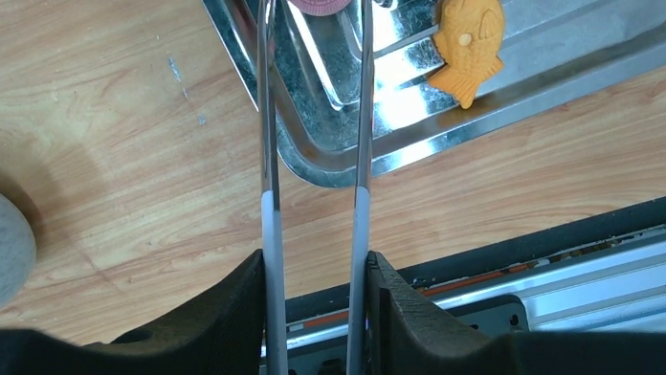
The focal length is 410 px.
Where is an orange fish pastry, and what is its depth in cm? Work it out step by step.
Pixel: (467, 38)
Opposite edges: (435, 42), (498, 49)
Apparent size = sqrt((498 - 435)**2 + (49 - 42)**2) = 63 px
Real size ~ 3.4 cm
Depth = focal length * real size / apparent size = 410 * 3.4 / 63 = 22.1 cm
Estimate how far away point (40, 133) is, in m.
0.259
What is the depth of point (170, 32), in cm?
23.3
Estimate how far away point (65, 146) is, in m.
0.264
